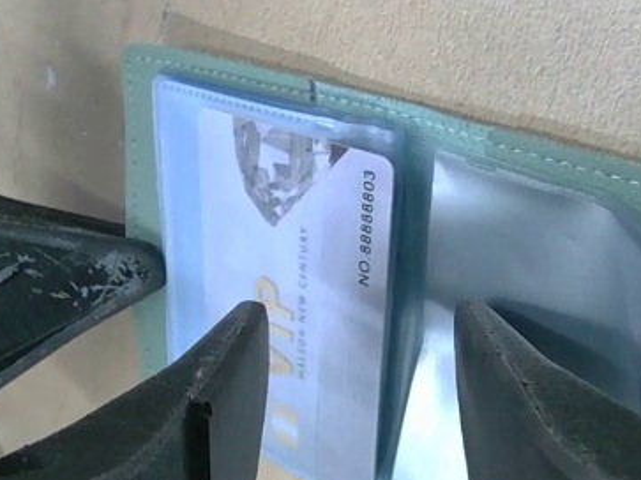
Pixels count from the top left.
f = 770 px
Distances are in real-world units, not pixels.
How far from the point at (633, 457) is the point at (385, 25)? Tell me briefly.
About 103 mm, straight-line.
How far from the point at (50, 210) is the point at (186, 15)? Tell me briefly.
About 63 mm, straight-line.
How far from the point at (302, 272) is the point at (470, 80)? Tell me briefly.
About 56 mm, straight-line.
Range to the point at (385, 25)? Answer in a sentence.
That's 151 mm.
What's the camera's distance to the point at (633, 457)? Tell me briefly.
Approximately 72 mm.
How far off is the point at (470, 80) from whoever took this picture? Answer in a sentence.
It's roughly 140 mm from the lens.
Depth estimate for the point at (50, 210), please. Answer in a sentence.
That's 206 mm.
